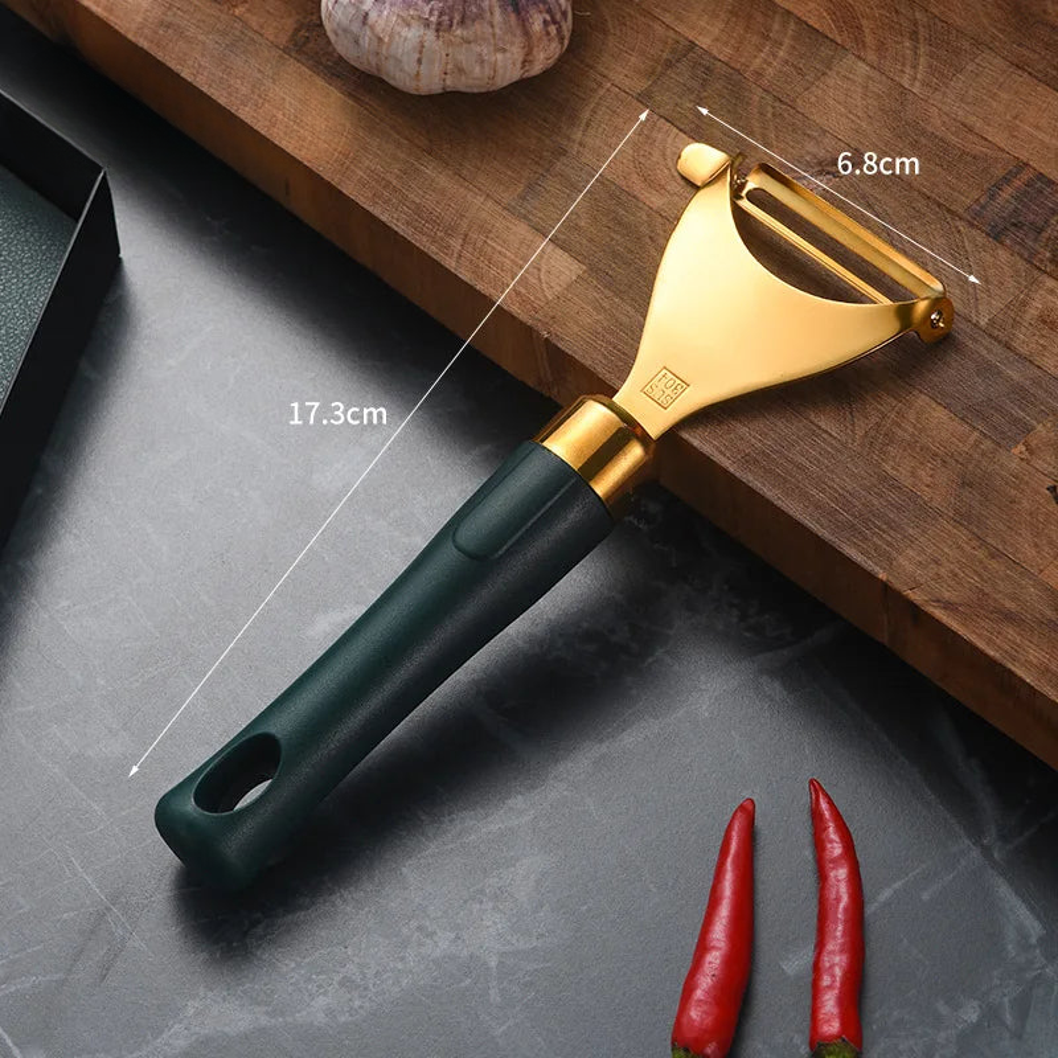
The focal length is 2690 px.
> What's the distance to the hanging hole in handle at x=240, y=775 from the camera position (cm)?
~50.6 cm
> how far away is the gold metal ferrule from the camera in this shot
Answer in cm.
~51.6 cm
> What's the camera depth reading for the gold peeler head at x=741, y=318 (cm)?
~52.9 cm
